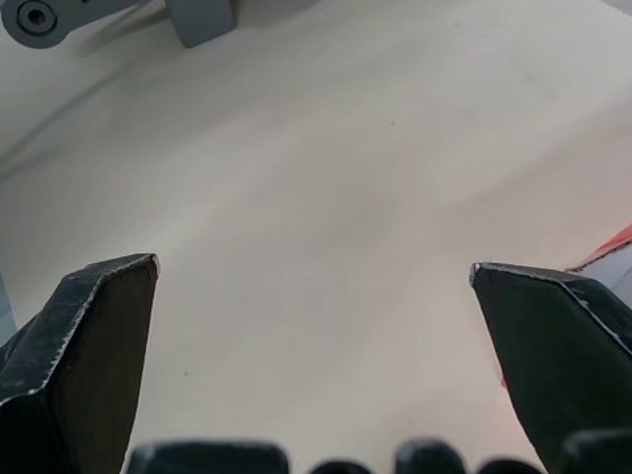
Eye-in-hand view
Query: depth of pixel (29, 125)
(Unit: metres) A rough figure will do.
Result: about 0.32m
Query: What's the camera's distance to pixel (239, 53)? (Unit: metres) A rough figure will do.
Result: about 0.33m
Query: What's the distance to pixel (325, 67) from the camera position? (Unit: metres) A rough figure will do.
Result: about 0.31m
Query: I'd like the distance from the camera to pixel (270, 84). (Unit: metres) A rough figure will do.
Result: about 0.31m
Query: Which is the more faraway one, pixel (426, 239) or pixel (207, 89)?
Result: pixel (207, 89)
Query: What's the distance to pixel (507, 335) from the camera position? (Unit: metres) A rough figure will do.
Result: about 0.09m
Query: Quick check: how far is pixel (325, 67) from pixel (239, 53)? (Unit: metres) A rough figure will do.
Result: about 0.06m
